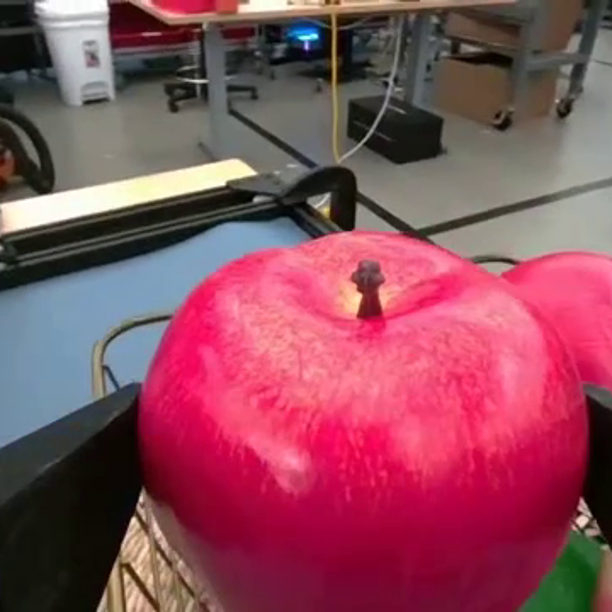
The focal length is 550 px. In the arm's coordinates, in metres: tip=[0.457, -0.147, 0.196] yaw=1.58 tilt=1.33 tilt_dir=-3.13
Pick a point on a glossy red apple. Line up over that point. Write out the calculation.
Glossy red apple: pixel (361, 437)
Where the gripper would land: (352, 404)
Offset right in the picture ≈ -0.003 m
Offset up in the picture ≈ -0.032 m
Picture right, in the arm's axes = (cos(yaw), sin(yaw)) = (cos(1.58), sin(1.58)) = (-0.009, 1.000)
Picture up, in the arm's axes = (-sin(yaw), cos(yaw)) = (-1.000, -0.009)
Move = offset right × picture right + offset up × picture up = -0.003 × (-0.009, 1.000) + (-0.032) × (-1.000, -0.009) = (0.032, -0.003) m
New position = tip + move = (0.457, -0.147) + (0.032, -0.003) = (0.489, -0.150) m
Length of the move = √(0.032² + (-0.003)²) = 0.032 m
Lined up already (within 0.02 m)? 0.032 ≥ 0.02, so no
